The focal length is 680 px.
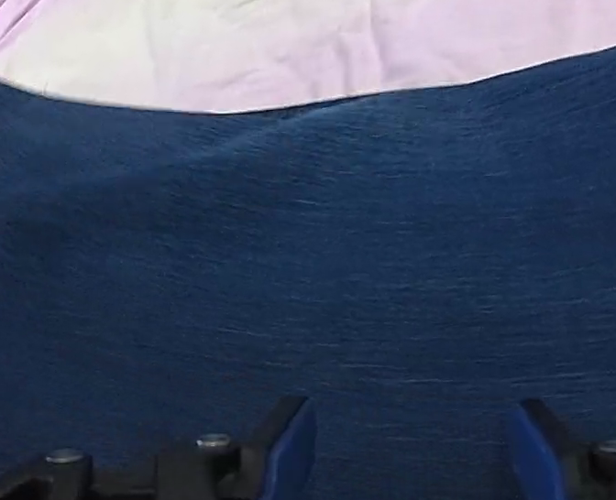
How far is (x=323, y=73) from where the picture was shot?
37.1 cm

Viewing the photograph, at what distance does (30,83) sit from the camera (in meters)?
0.578

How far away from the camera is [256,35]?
0.430m

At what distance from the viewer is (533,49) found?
0.304 meters

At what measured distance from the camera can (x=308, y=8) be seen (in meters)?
0.421

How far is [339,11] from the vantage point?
0.401 m

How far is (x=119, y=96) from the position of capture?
0.473 m

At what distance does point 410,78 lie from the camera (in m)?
0.333

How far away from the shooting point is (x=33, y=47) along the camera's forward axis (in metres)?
0.635
